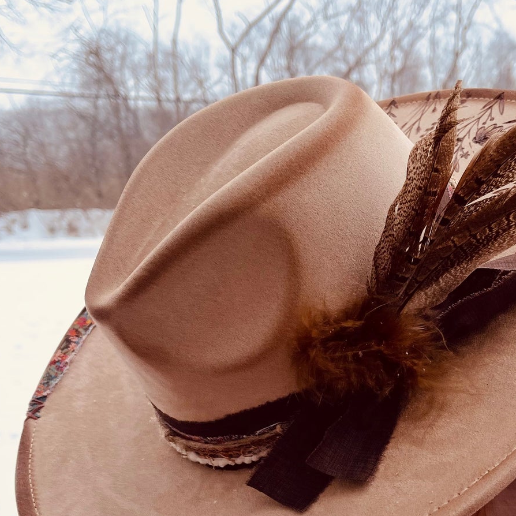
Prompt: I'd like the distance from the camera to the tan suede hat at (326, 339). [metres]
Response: 0.362 metres from the camera.

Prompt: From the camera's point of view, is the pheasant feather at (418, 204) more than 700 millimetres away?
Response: nope

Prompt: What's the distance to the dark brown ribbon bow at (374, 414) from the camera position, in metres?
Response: Roughly 0.377 metres.

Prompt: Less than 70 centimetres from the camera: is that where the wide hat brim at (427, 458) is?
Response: yep

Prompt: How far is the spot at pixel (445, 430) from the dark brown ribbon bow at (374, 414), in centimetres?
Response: I'd say 3.6 centimetres.

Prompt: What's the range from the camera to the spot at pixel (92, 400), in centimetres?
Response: Close to 51.4 centimetres.

